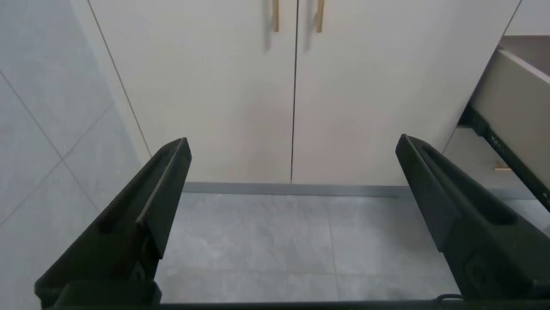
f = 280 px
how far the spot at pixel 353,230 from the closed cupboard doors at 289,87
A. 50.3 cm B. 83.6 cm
A
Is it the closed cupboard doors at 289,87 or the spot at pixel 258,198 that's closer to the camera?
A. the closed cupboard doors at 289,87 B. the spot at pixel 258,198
A
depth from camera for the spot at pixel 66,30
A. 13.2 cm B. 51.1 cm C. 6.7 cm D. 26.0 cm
B
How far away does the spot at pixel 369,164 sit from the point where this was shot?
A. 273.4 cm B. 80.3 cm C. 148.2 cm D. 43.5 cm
B
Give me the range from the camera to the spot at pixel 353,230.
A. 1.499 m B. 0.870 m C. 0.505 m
B
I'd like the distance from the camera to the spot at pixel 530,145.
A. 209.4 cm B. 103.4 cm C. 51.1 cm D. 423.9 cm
C
